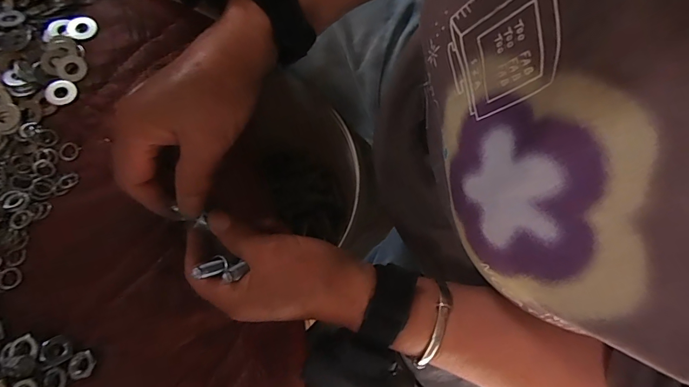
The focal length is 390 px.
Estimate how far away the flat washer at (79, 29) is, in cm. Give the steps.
Edge pixels: (65, 28), (98, 28)
Real size ~ 2.7 cm
Size in the image = 98 - 65 = 33 px
Distance from the camera = focal length * real size / size in the image = 390 * 2.7 / 33 = 31.9 cm
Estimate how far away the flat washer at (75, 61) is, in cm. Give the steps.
Edge pixels: (55, 68), (87, 68)
Real size ~ 2.6 cm
Size in the image = 87 - 55 = 32 px
Distance from the camera = focal length * real size / size in the image = 390 * 2.6 / 32 = 31.7 cm
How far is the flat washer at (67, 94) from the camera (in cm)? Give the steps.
Edge pixels: (44, 92), (77, 92)
Real size ~ 2.6 cm
Size in the image = 77 - 44 = 33 px
Distance from the camera = focal length * real size / size in the image = 390 * 2.6 / 33 = 30.7 cm
